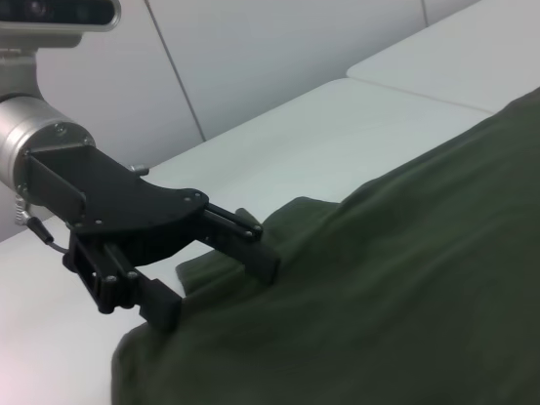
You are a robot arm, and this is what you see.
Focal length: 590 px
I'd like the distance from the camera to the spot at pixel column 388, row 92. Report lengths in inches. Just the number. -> 28.7
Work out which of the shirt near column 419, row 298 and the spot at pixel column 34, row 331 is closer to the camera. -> shirt near column 419, row 298
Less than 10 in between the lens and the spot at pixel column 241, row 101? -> nope
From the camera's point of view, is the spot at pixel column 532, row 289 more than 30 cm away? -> yep
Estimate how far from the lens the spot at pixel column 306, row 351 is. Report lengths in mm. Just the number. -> 391
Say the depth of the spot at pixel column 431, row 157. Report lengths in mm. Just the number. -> 556
